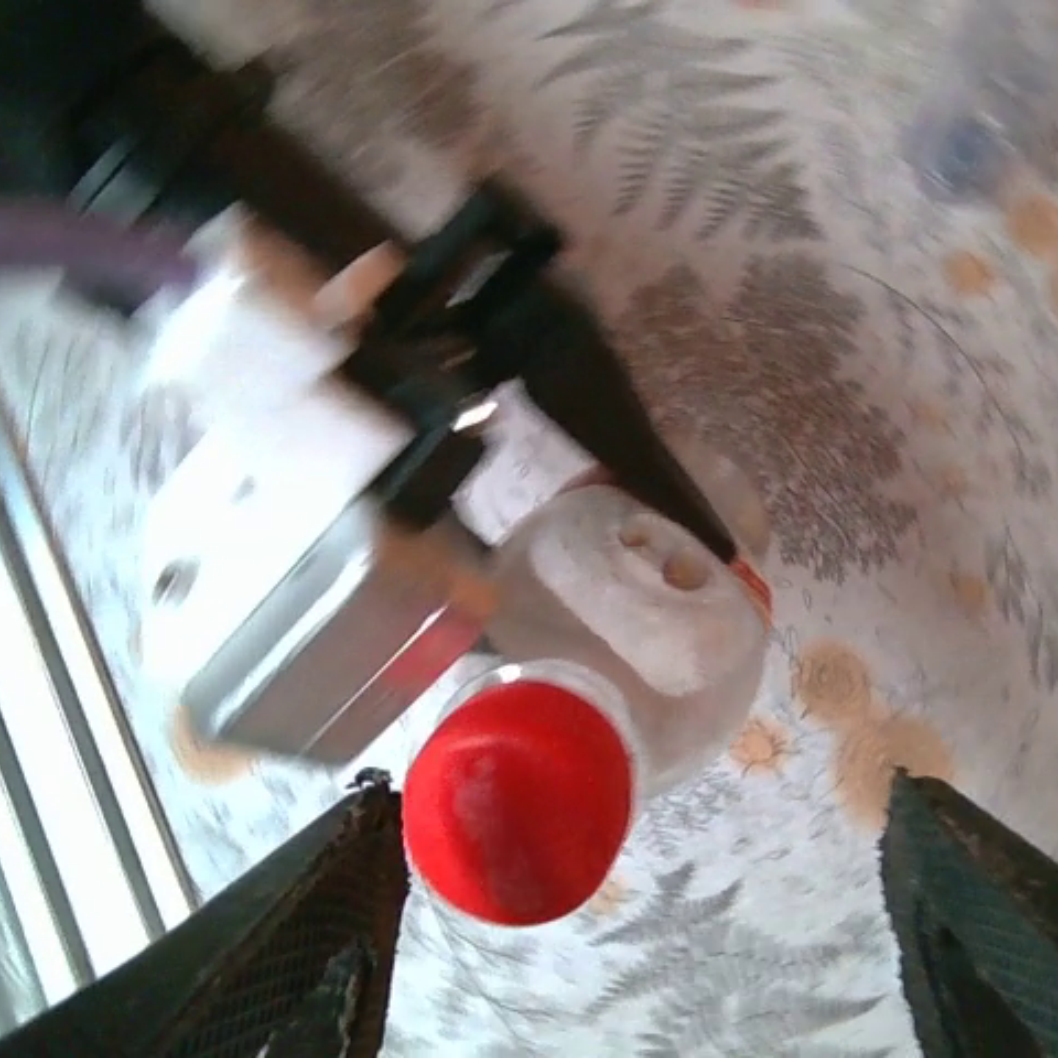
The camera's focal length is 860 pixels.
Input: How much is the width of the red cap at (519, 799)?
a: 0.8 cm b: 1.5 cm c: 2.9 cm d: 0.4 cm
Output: c
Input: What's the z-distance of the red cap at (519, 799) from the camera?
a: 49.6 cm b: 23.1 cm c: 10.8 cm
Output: c
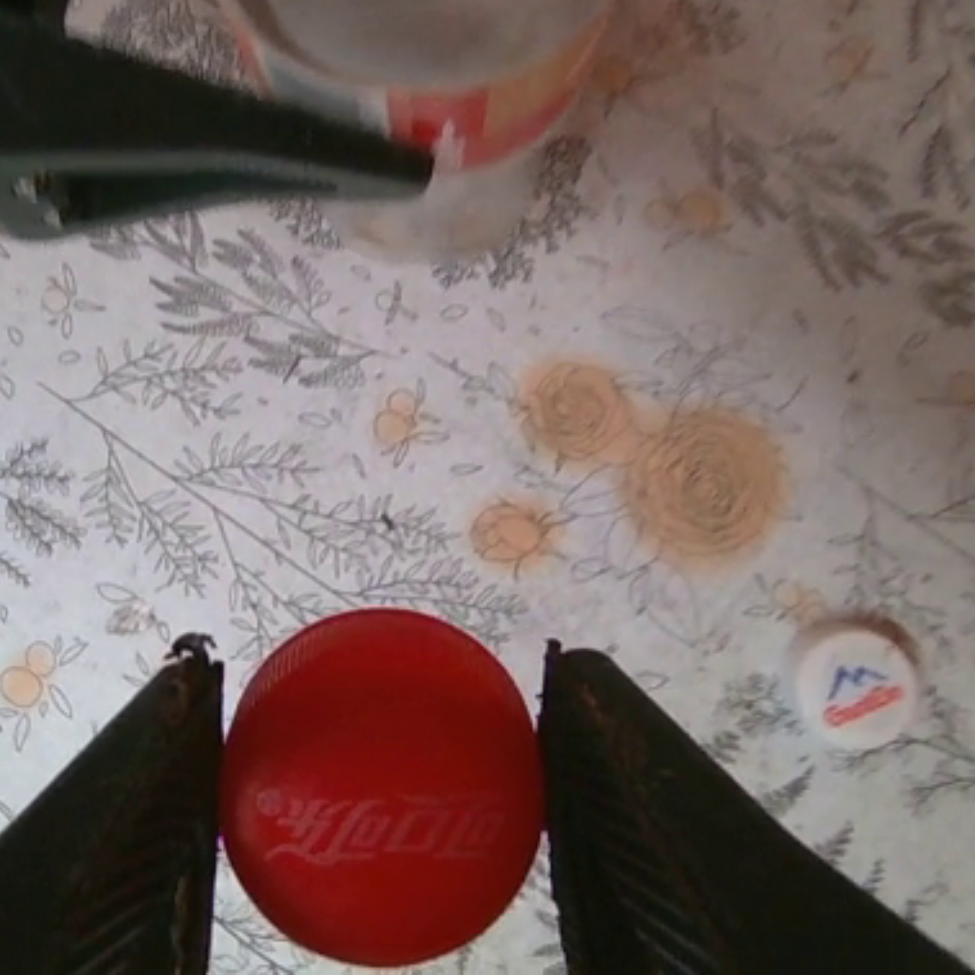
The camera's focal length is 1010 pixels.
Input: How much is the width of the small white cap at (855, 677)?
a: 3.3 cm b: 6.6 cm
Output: a
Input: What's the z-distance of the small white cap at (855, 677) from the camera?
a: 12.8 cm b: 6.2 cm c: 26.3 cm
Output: c
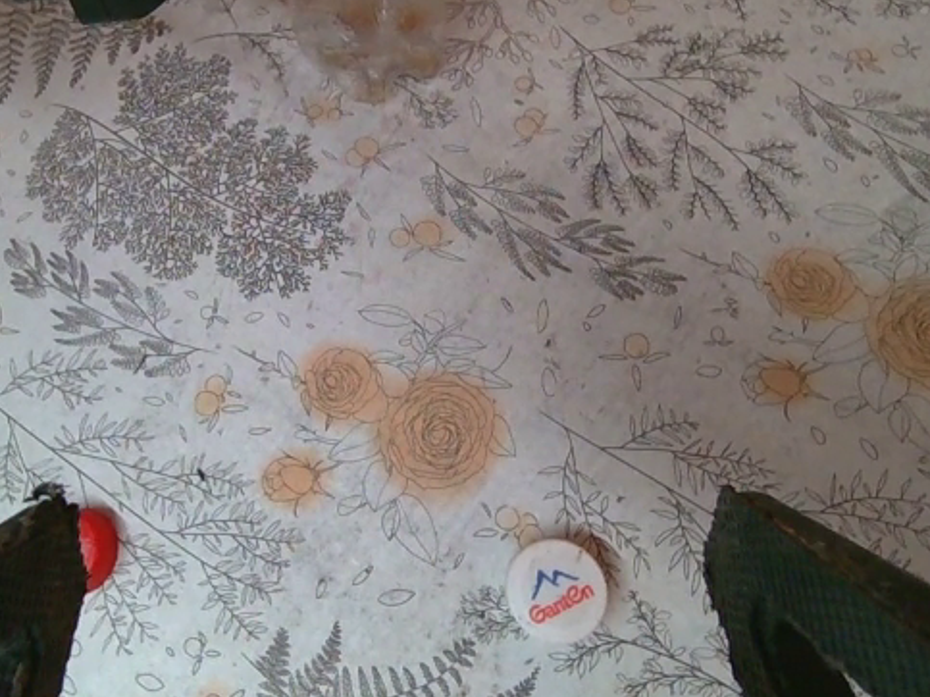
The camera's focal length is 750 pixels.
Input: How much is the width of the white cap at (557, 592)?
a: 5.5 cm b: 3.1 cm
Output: b
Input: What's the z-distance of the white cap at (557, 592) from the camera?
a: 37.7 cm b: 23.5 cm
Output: b
